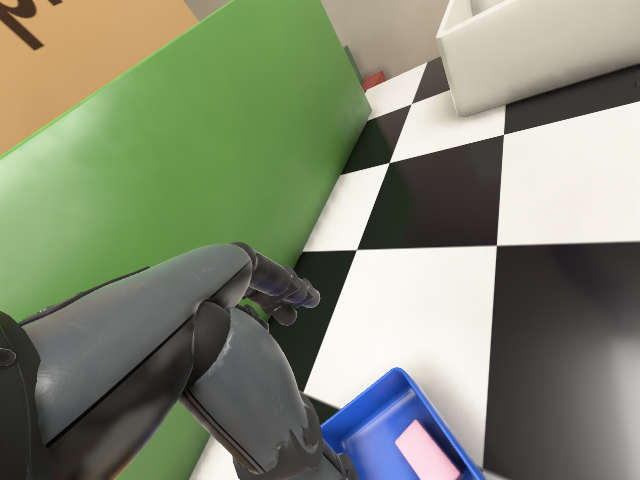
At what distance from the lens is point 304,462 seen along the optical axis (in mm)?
84

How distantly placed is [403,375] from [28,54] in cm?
62.0

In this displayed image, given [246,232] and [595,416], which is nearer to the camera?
[595,416]

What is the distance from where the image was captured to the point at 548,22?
40.0cm

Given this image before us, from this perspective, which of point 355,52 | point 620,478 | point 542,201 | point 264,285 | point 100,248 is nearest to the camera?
point 264,285

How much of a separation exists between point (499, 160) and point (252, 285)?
45.1cm

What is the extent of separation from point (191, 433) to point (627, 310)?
50.5 centimetres

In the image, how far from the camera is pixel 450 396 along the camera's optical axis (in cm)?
27.4

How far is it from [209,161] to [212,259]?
0.359 metres

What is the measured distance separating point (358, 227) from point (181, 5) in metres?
0.549

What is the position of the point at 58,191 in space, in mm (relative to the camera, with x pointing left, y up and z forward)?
(270, 50, 285)

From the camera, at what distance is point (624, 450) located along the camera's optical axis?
0.648 ft

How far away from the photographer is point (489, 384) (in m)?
0.263

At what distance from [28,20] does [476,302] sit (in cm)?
68.4

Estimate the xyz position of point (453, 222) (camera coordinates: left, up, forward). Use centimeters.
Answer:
(-19.5, 2.6, 40.5)

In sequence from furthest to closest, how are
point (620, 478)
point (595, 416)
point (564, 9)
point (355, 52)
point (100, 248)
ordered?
point (355, 52) → point (564, 9) → point (100, 248) → point (595, 416) → point (620, 478)

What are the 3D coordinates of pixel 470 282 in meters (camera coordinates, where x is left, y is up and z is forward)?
(-0.182, -0.051, 0.335)

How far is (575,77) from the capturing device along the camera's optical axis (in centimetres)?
43.8

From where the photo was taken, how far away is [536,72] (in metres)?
0.451

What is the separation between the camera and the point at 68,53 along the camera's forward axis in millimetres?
404

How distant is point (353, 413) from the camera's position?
0.924 ft

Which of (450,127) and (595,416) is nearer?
(595,416)

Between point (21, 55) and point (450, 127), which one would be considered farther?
point (450, 127)
